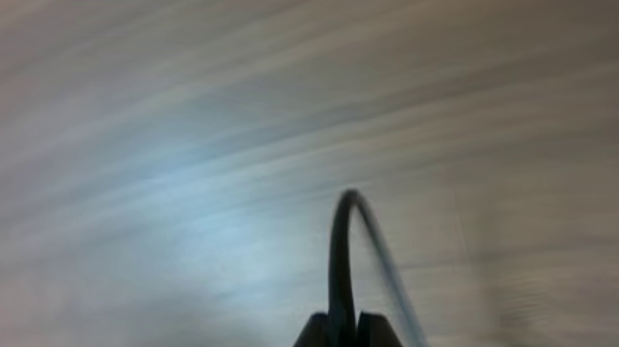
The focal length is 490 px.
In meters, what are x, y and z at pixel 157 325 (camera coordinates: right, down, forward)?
(-0.114, 0.114, 0.378)

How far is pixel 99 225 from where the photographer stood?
41.1 cm

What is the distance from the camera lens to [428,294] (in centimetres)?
29.2

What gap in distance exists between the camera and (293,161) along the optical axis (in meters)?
0.339

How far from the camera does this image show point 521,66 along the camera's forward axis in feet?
0.909

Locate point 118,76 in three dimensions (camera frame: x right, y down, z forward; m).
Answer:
(-0.158, -0.081, 0.416)

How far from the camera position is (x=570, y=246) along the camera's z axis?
259mm

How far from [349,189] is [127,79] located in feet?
0.713

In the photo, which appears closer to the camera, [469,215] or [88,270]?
[469,215]

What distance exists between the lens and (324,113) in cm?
33.1

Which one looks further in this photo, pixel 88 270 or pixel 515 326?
pixel 88 270

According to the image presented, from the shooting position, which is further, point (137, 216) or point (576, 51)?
point (137, 216)

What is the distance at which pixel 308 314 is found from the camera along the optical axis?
325 mm

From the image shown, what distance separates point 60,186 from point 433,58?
13.08 inches

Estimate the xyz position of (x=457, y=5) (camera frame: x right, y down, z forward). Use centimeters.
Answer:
(9.4, -10.7, 29.6)

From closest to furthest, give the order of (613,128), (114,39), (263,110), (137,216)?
(613,128) < (263,110) < (137,216) < (114,39)

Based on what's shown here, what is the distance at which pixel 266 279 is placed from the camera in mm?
341

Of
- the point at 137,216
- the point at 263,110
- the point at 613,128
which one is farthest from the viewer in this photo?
the point at 137,216

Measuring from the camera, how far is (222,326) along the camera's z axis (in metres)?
0.353

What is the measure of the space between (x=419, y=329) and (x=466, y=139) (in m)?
0.120

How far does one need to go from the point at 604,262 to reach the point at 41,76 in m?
0.473

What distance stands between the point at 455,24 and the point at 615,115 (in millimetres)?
108

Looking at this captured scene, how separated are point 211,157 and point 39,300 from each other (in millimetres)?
207
